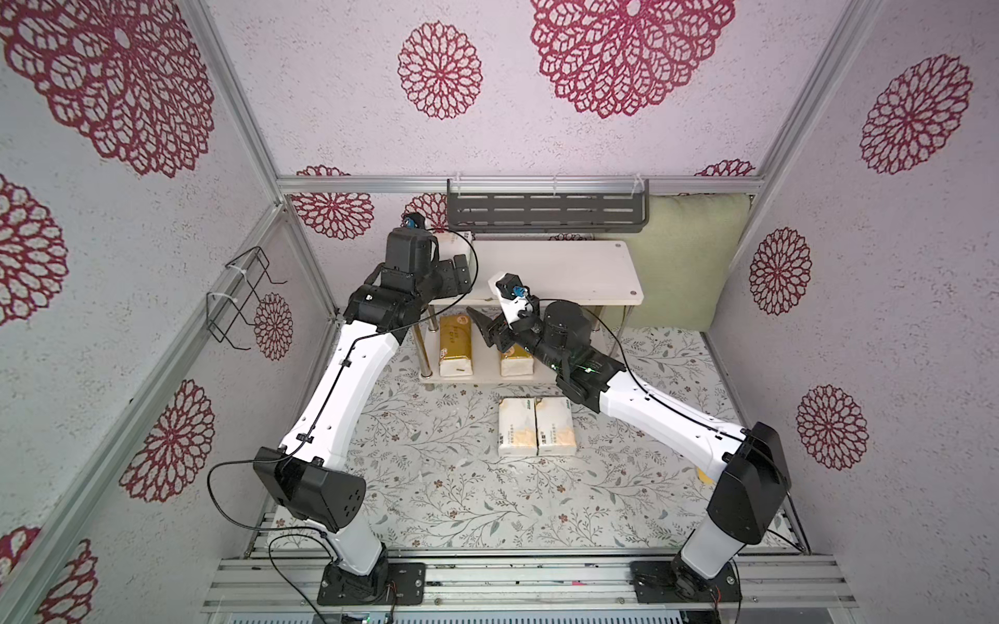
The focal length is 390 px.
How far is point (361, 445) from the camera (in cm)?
94.6
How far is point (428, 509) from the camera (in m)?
0.851
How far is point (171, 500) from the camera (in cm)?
67.0
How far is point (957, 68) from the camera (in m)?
0.573
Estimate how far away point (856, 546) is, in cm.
73.9
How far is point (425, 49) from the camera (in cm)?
75.7
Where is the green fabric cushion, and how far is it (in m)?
(679, 261), 1.001 m
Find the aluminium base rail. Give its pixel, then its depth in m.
(277, 586), 0.755 m
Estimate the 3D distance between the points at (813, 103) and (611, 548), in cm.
101.3
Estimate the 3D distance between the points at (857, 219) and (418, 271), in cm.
82.2
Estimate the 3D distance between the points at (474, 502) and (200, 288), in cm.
69.7
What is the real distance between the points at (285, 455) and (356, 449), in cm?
53.5
